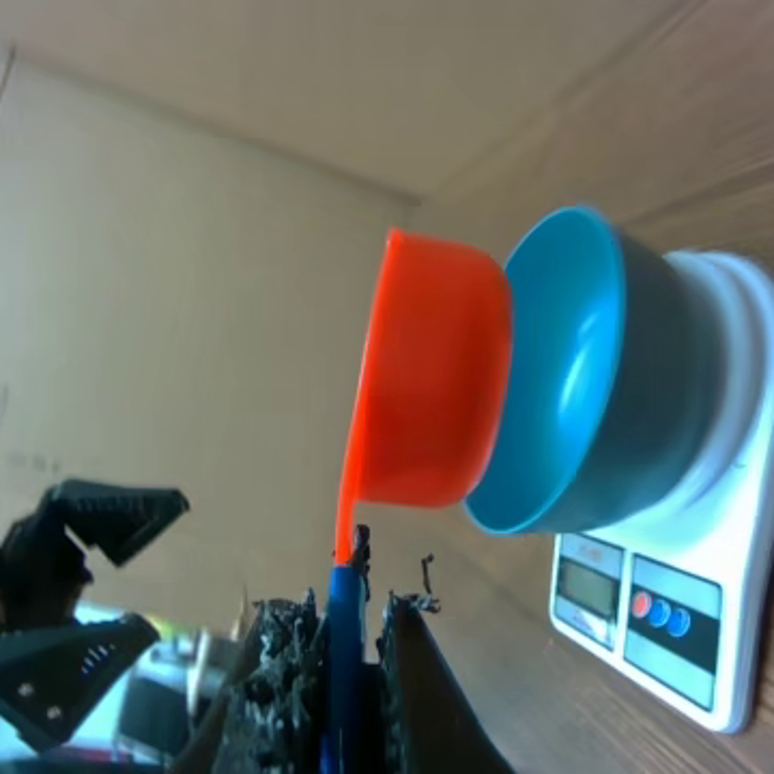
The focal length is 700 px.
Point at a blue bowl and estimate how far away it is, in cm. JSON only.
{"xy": [611, 375], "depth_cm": 27.2}
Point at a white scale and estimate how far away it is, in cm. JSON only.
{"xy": [658, 579], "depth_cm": 33.8}
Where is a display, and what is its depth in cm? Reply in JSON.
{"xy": [588, 588], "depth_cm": 39.6}
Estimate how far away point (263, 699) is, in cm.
6.5
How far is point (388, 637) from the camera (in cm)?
8.0
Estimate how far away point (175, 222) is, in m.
1.07
